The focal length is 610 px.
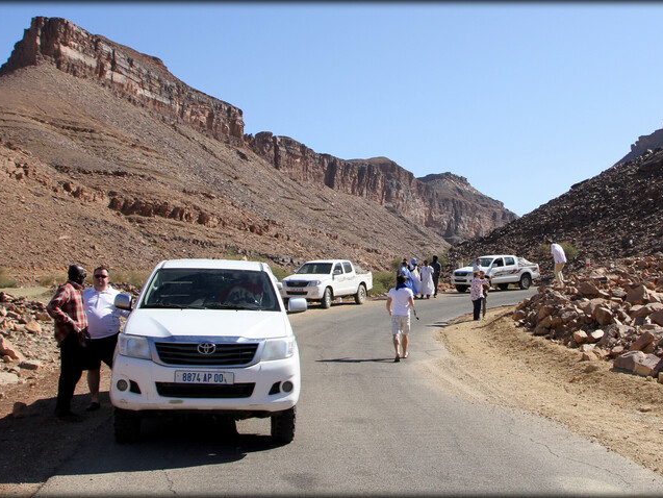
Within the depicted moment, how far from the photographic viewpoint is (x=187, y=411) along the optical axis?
5597 mm

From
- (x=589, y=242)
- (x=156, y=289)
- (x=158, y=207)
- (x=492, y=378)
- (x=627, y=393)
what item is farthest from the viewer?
(x=158, y=207)

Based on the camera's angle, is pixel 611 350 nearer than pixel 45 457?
No

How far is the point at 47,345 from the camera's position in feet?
41.6

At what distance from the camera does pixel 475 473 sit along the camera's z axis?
5.09 meters

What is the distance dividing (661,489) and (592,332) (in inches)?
292

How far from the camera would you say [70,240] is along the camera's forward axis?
41439 mm

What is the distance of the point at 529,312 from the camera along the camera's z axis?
15.7 m

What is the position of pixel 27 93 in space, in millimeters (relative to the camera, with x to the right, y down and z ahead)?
(-34304, -17596, 70342)

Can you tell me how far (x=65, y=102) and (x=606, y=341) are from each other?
7390 centimetres

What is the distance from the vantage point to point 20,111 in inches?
2523

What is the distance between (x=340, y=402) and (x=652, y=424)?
3783mm

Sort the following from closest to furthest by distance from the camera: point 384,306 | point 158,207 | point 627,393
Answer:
point 627,393
point 384,306
point 158,207

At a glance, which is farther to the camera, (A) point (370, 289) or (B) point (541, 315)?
(A) point (370, 289)

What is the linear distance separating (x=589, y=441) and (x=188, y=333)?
424cm

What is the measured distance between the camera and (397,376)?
10.1 metres

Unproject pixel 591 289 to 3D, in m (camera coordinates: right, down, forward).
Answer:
(6.30, 0.97, 14.43)

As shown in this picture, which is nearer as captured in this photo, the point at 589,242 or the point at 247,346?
the point at 247,346

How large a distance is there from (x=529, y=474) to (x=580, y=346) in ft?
24.2

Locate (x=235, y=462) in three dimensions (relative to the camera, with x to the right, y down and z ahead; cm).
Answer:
(-85, 189, 543)

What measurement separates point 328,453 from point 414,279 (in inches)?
762

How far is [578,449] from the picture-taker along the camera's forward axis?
589cm

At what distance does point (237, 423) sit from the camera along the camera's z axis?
22.6 ft
